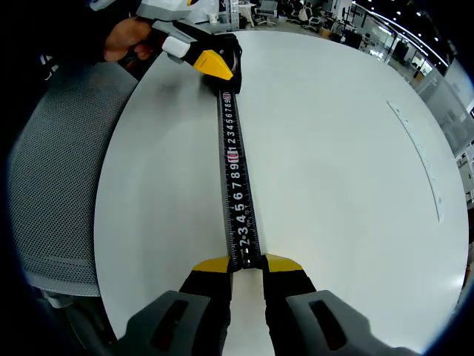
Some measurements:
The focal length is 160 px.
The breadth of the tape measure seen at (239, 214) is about 2.2 cm.
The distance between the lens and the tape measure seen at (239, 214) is 12.6 cm.
